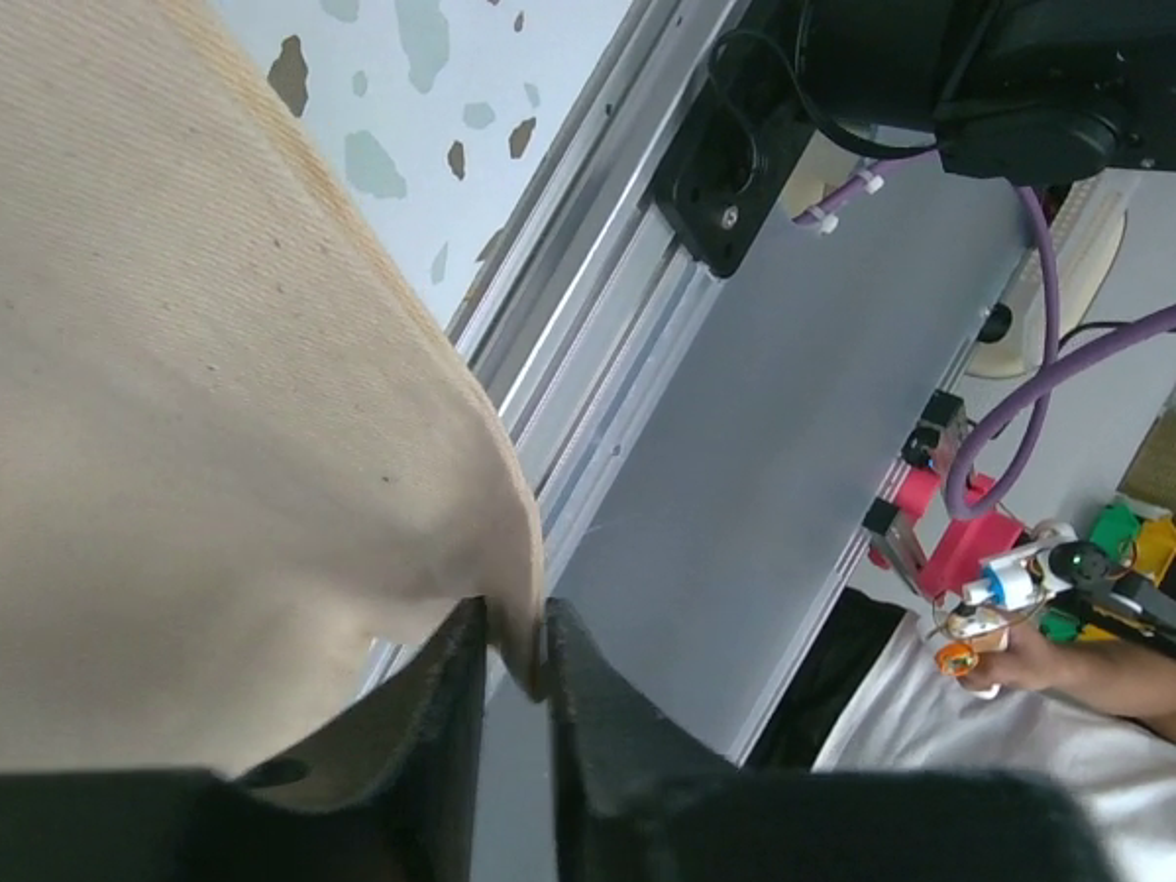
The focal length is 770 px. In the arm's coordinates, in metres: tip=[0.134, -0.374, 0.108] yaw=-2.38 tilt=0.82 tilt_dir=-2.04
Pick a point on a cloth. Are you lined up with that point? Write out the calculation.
Cloth: pixel (214, 462)
Going straight down, the gripper lands at: (493, 586)
Error right in the picture ≈ -0.029 m
Error up in the picture ≈ 0.018 m
Picture right, in the arm's axes = (cos(yaw), sin(yaw)) = (cos(-2.38), sin(-2.38)) = (-0.724, -0.690)
Picture up, in the arm's axes = (-sin(yaw), cos(yaw)) = (0.690, -0.724)
Move = error right · picture right + error up · picture up = -0.029 · (-0.724, -0.690) + 0.018 · (0.690, -0.724) = (0.033, 0.007) m
Target = tip + move = (0.134, -0.374) + (0.033, 0.007) = (0.167, -0.367) m
Distance to move = √(0.033² + 0.007²) = 0.034 m
Lined up (within 0.02 m)? 0.034 ≥ 0.02, so no
